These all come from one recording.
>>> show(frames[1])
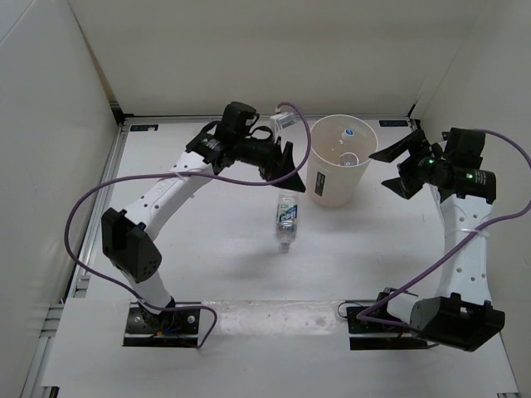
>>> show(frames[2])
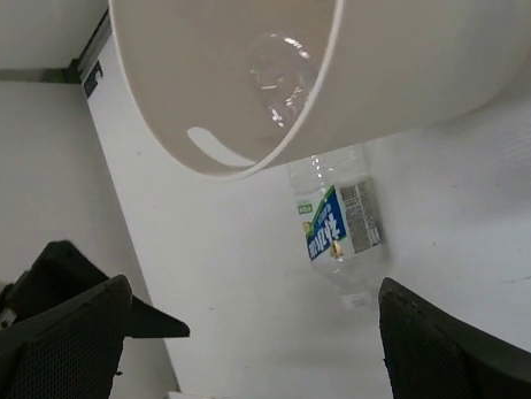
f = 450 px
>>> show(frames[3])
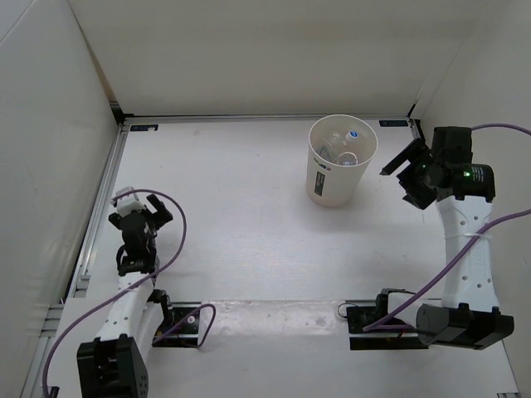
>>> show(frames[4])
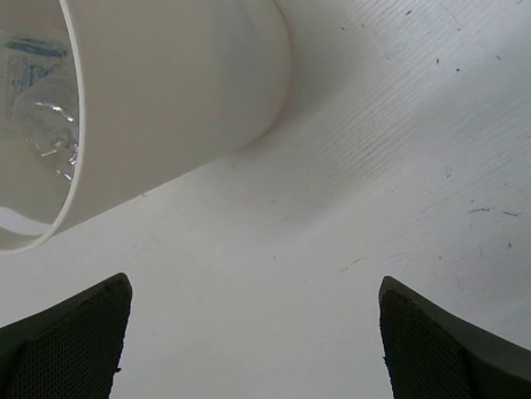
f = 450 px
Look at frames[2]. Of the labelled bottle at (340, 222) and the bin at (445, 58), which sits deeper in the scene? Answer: The labelled bottle
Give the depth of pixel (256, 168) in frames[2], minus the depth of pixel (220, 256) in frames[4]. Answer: -27.4 centimeters
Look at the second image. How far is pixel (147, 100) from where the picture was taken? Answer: 30.1 centimeters
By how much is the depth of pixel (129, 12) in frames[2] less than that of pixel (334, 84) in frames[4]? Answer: 8.6 centimeters
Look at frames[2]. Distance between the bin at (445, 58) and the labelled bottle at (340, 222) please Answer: 21.6 centimeters
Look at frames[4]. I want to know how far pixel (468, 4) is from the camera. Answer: 32.8 centimeters
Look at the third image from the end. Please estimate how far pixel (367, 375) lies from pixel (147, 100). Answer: 40.1 centimeters
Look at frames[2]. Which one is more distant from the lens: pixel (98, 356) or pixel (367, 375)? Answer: Pixel (367, 375)
